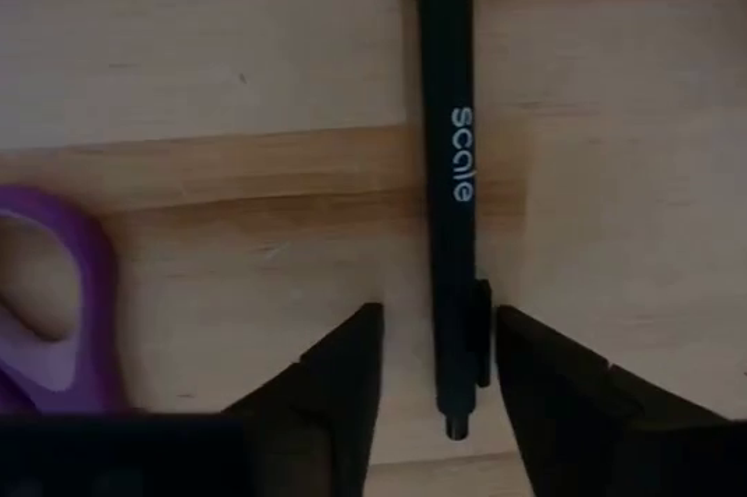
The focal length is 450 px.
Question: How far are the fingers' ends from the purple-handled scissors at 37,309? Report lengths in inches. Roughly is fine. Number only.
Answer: 4

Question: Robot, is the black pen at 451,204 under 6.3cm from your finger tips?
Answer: Yep

